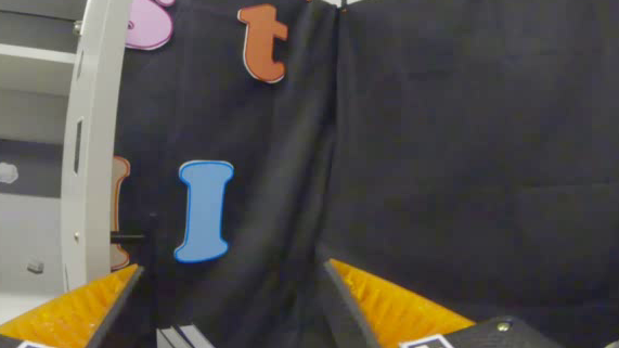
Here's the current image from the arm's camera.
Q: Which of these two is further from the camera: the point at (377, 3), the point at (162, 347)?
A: The point at (377, 3).
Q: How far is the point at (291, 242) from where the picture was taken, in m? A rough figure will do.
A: 1.00 metres.
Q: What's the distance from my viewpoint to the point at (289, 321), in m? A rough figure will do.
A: 1.04 metres.
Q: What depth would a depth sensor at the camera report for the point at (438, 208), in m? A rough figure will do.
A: 0.82 metres.
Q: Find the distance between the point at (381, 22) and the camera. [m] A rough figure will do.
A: 0.93 metres.
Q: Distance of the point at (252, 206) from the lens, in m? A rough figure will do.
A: 0.92 metres.
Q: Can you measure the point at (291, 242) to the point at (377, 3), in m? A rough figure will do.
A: 0.86 metres.
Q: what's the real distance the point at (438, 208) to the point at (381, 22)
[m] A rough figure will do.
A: 0.62 metres.
